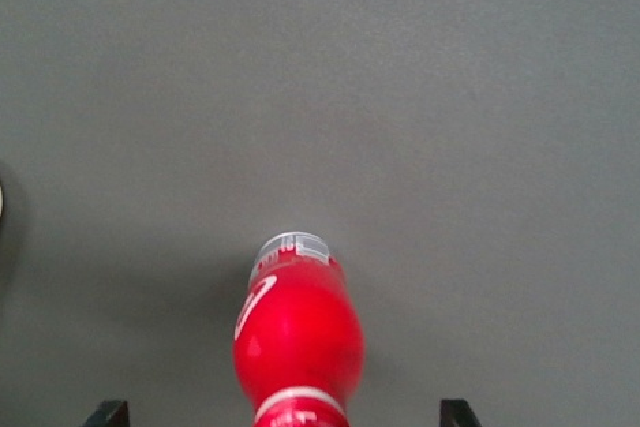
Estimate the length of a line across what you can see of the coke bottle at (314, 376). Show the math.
True size ≈ 4.1 cm
Edges: (238, 376), (359, 376)
Size in pixels = 359 - 238 = 121 px
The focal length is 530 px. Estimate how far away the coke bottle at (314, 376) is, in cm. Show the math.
Depth = focal length · true size / size in pixels = 530 · 4.1 / 121 = 18.0 cm
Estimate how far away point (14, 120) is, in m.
0.28
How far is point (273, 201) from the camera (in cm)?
29.8
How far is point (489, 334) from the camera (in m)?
0.32
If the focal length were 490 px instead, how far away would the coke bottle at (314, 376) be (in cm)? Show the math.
Depth = focal length · true size / size in pixels = 490 · 4.1 / 121 = 16.6 cm
